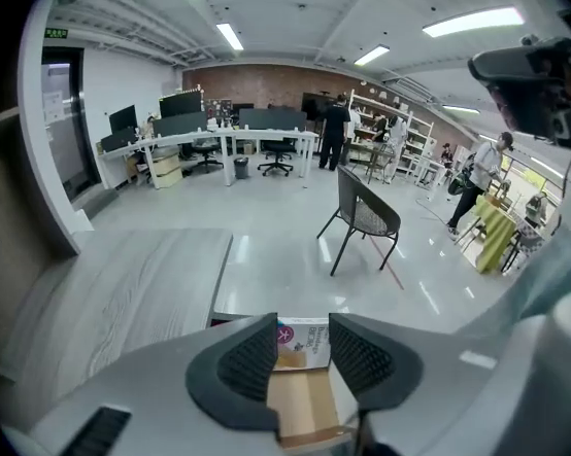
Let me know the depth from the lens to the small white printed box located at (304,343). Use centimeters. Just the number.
21.2
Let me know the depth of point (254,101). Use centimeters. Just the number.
371.8
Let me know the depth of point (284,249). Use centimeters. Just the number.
125.5
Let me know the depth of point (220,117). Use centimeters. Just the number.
183.8
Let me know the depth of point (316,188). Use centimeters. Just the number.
231.8
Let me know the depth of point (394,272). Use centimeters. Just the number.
108.2
